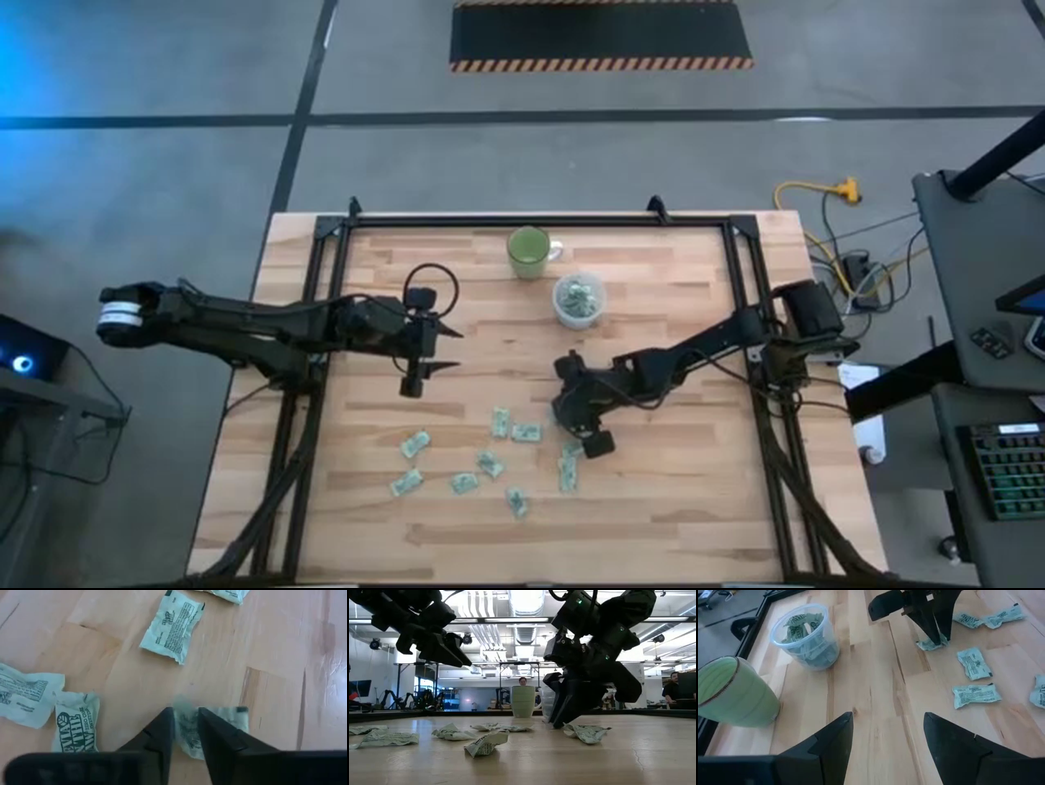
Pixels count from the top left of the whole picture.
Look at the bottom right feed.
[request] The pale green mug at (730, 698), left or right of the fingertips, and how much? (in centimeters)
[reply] The TCP must translate sideways to align with the pale green mug at (730, 698), by 19.3 cm left.
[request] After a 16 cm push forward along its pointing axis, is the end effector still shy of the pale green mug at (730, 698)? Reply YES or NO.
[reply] NO.
